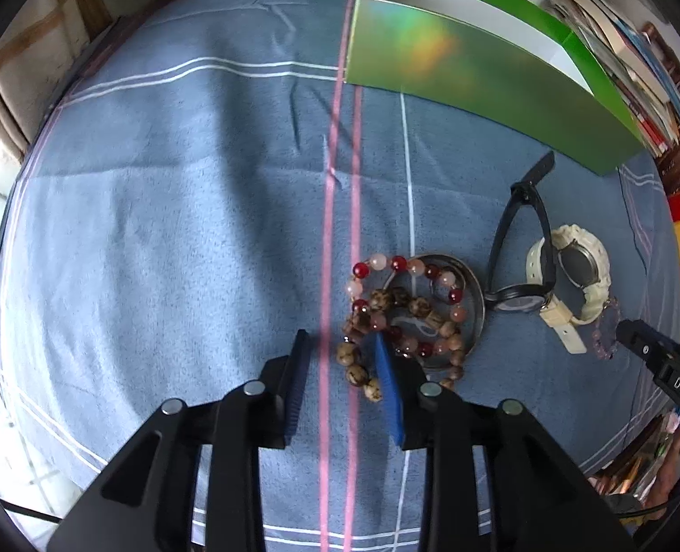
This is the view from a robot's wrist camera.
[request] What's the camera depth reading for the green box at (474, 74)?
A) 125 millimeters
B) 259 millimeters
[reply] A)
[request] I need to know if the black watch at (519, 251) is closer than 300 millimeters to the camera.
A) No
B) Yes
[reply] B)
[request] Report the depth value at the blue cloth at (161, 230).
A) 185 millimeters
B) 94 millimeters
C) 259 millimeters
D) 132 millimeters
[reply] D)
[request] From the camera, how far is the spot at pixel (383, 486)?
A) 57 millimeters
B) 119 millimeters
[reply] B)
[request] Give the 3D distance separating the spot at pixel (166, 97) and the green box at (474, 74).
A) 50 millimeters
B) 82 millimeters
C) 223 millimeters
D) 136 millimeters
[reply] C)
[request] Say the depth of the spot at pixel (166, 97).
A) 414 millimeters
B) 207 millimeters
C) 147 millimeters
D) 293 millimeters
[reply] C)
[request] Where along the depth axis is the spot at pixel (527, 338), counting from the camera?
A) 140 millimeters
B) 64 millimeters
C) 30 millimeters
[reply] A)
